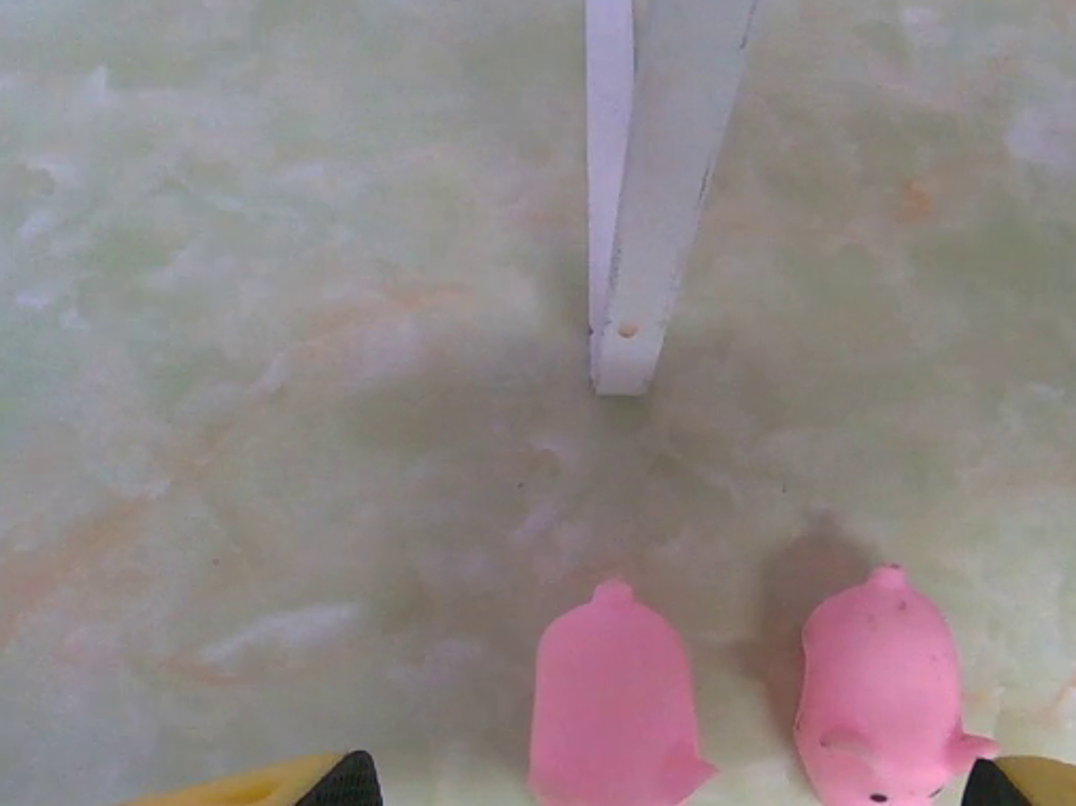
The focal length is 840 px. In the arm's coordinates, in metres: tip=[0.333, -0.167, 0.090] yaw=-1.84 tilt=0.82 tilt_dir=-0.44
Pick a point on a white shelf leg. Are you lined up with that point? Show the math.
White shelf leg: pixel (643, 188)
Where the gripper would land, going straight down: (623, 741)
Offset right in the image ~ -0.005 m (as if seen from straight overhead; perspective puts the point's pixel right of the landing spot)
Offset up in the image ~ 0.071 m
Image right, in the arm's axes = (cos(yaw), sin(yaw)) = (cos(-1.84), sin(-1.84)) = (-0.266, -0.964)
Image up, in the arm's axes = (-sin(yaw), cos(yaw)) = (0.964, -0.266)
Move = offset right * image right + offset up * image up = -0.005 * (-0.266, -0.964) + 0.071 * (0.964, -0.266) = (0.070, -0.014) m
New position = tip + move = (0.333, -0.167) + (0.070, -0.014) = (0.403, -0.181) m
Distance to move = sqrt(0.070**2 + (-0.014)**2) = 0.071 m
Lined up (within 0.02 m)? 0.071 >= 0.02, so no
